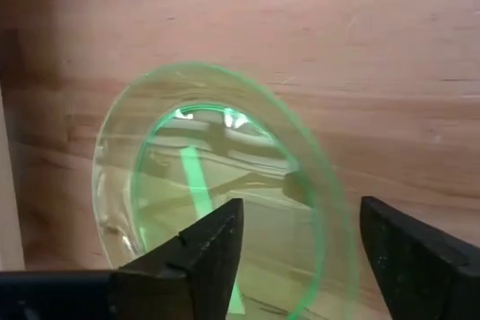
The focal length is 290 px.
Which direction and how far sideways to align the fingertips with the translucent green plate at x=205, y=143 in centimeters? 5cm left
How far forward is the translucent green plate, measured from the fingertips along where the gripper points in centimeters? Roughly 4cm
